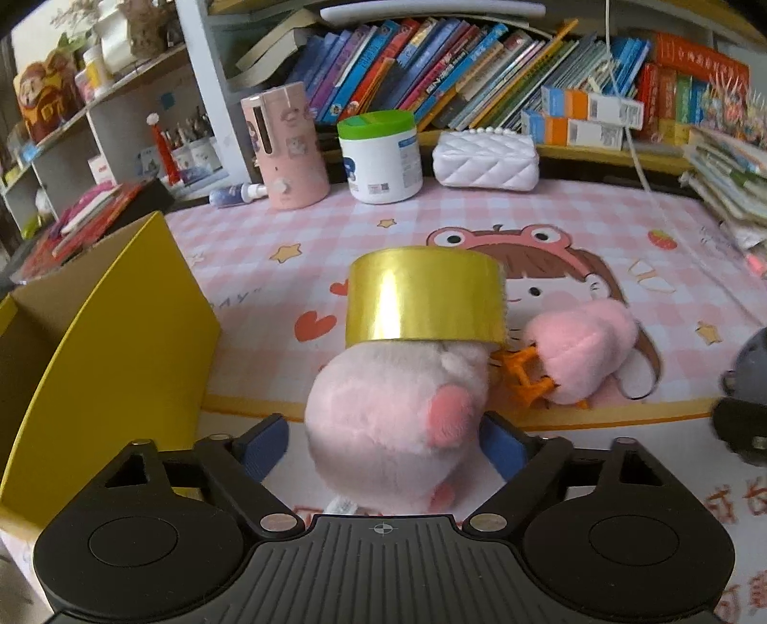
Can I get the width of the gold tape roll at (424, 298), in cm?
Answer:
Around 4.2 cm, I'd say.
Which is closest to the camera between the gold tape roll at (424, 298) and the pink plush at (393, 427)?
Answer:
The pink plush is in front.
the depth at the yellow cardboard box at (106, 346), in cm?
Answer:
Estimated at 14.0 cm.
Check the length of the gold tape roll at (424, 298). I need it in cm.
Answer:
Roughly 7.7 cm.
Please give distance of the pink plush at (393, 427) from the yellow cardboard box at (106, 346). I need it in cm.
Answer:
It comes to 14.8 cm.
